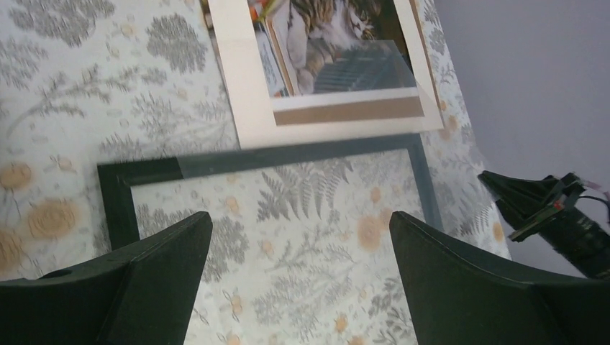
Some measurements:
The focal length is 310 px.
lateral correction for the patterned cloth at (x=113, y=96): left
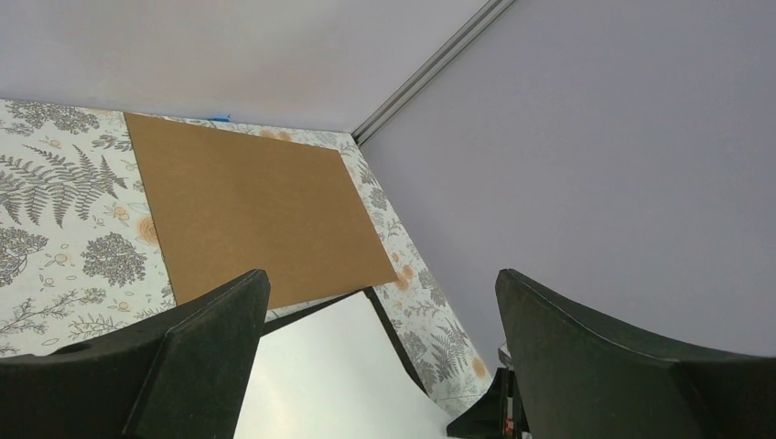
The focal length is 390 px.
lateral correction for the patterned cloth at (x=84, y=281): left
